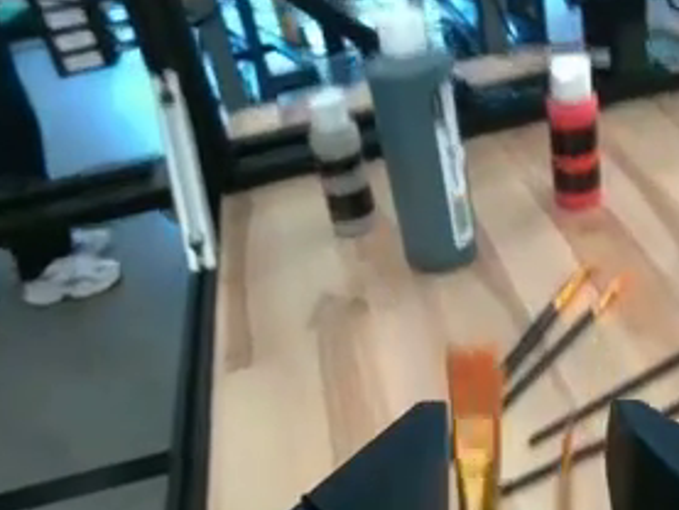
Tell me how far into the scene pixel x=670, y=155 sits, measured from the camera. 58.0 centimetres
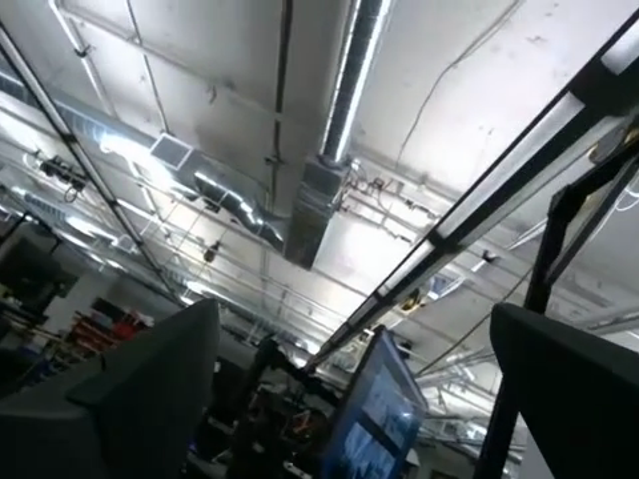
Tell me how far into the scene pixel x=27, y=269 sits, measured from the camera. 315.8 centimetres
